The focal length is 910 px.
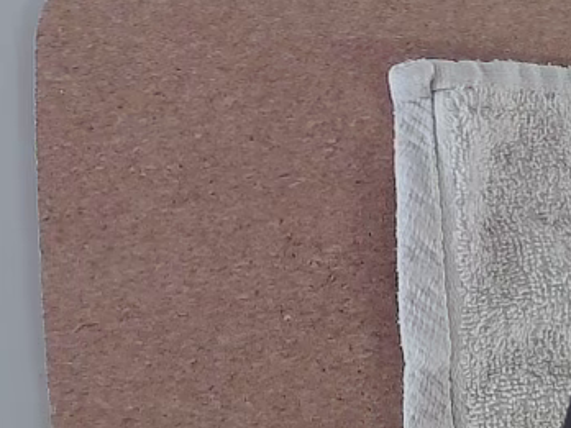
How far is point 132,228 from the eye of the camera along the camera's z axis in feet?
0.817

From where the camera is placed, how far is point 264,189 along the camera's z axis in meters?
0.254

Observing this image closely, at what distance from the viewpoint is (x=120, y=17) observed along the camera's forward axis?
0.271 metres

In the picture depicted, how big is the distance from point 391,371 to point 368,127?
0.071 meters

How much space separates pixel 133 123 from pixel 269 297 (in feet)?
0.212

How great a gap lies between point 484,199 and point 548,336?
0.044 metres

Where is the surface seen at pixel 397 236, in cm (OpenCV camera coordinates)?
(3.1, 0.6, 24.8)

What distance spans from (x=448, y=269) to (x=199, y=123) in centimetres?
8.2

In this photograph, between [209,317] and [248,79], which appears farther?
[248,79]

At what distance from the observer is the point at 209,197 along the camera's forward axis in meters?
0.253

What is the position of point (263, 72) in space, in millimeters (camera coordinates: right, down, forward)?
(-6, -42, 266)

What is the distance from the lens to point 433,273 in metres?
0.245

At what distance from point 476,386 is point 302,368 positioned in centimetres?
4.8

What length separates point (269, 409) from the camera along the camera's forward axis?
234 mm

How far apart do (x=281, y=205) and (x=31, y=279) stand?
0.239 ft

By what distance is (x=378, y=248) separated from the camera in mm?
249

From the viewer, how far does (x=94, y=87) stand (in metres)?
0.262

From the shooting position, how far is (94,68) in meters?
0.264

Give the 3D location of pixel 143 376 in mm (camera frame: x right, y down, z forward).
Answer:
(-37, 43, 236)
